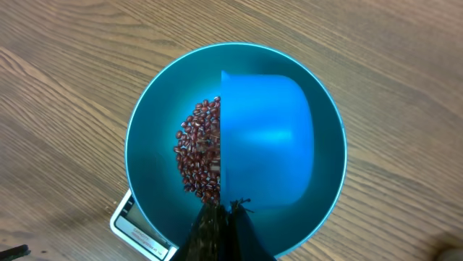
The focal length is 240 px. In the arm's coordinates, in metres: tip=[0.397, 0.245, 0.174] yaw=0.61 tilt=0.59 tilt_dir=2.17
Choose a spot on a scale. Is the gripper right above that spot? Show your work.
Scale: pixel (129, 225)
Where the gripper would land: (229, 184)
Offset right in the picture ≈ -0.107 m
Offset up in the picture ≈ -0.043 m
Picture right, in the arm's axes = (cos(yaw), sin(yaw)) = (cos(0.61), sin(0.61)) = (0.820, 0.573)
Picture up, in the arm's axes = (-sin(yaw), cos(yaw)) = (-0.573, 0.820)
Move = offset right * picture right + offset up * picture up = -0.107 * (0.820, 0.573) + (-0.043) * (-0.573, 0.820) = (-0.063, -0.097) m
Goal = tip + move = (0.397, 0.245) + (-0.063, -0.097) = (0.334, 0.148) m
Distance to move = sqrt((-0.063)^2 + (-0.097)^2) = 0.116 m
Lined up (within 0.02 m)? 0.116 >= 0.02, so no
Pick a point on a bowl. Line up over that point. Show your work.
Bowl: pixel (185, 83)
Where the gripper would land: (229, 184)
Offset right in the picture ≈ -0.039 m
Offset up in the picture ≈ 0.093 m
Picture right, in the arm's axes = (cos(yaw), sin(yaw)) = (cos(0.61), sin(0.61)) = (0.820, 0.573)
Picture up, in the arm's axes = (-sin(yaw), cos(yaw)) = (-0.573, 0.820)
Move = offset right * picture right + offset up * picture up = -0.039 * (0.820, 0.573) + 0.093 * (-0.573, 0.820) = (-0.085, 0.054) m
Goal = tip + move = (0.397, 0.245) + (-0.085, 0.054) = (0.312, 0.299) m
Distance to move = sqrt((-0.085)^2 + 0.054^2) = 0.101 m
Lined up to begin with (within 0.02 m)? 0.101 >= 0.02, so no
